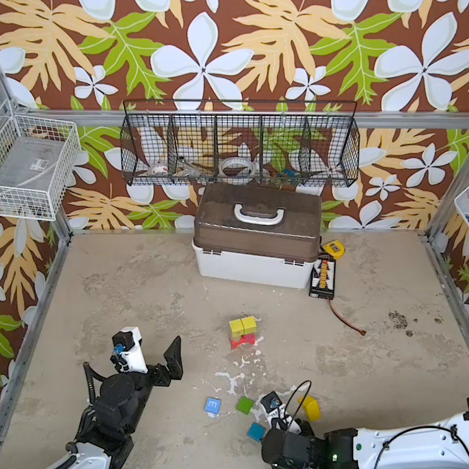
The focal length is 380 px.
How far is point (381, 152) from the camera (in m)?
1.047
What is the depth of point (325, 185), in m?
1.120
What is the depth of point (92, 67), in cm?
86.9
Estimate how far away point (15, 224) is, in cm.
99.5
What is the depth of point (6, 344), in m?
0.953
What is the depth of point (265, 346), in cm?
98.0
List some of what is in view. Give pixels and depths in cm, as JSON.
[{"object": "yellow-green small cube", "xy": [249, 324], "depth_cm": 91.9}, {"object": "blue letter cube", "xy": [212, 404], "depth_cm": 87.0}, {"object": "red wood block", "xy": [245, 338], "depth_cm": 95.5}, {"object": "yellow connector plug", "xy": [334, 248], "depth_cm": 116.1}, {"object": "brown lid storage box", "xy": [265, 235], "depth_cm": 93.5}, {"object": "black wire basket", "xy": [172, 141], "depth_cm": 98.3}]
